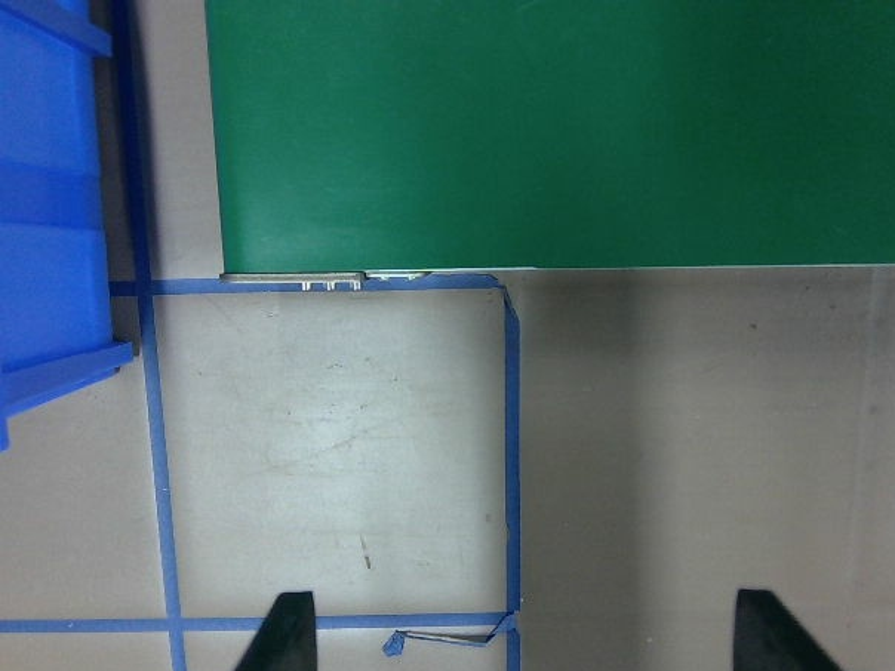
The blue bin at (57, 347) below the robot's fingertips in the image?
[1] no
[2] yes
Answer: 1
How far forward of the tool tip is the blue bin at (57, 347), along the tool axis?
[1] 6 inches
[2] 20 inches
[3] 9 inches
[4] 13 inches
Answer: 3
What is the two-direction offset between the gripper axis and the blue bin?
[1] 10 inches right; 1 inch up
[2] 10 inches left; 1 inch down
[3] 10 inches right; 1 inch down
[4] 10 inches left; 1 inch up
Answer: 4
